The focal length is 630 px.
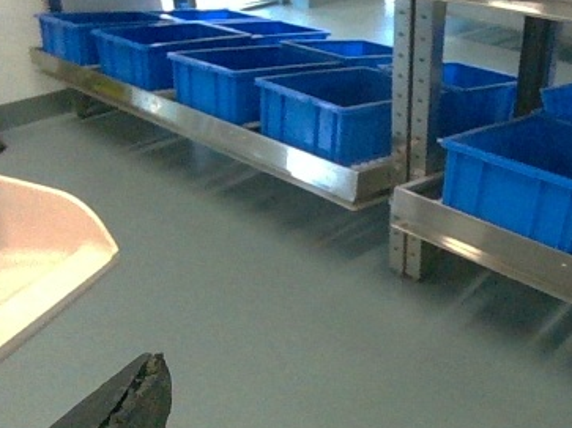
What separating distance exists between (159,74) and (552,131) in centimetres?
135.2

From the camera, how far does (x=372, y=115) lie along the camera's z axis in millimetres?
1615

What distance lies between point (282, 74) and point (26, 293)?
1766 millimetres

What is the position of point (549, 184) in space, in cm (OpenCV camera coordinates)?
(52.1, -5.9, 119.8)

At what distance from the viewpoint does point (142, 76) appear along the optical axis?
230.4 centimetres

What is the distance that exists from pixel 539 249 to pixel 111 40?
1.76 metres

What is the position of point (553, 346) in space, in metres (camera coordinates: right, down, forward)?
(0.659, 0.329, 1.478)

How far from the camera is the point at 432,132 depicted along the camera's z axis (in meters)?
1.54

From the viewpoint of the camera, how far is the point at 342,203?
1620mm

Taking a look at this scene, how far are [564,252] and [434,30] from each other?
582mm

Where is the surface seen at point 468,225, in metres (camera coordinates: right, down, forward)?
(0.399, 0.026, 1.341)

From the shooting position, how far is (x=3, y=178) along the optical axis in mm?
329

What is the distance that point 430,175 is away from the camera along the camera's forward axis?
5.125 ft

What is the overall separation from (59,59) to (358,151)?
1.64 metres

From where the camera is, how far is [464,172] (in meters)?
1.34

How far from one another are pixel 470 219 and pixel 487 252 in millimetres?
82

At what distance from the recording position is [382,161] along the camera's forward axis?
5.354 ft

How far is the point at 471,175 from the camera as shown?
1331 millimetres
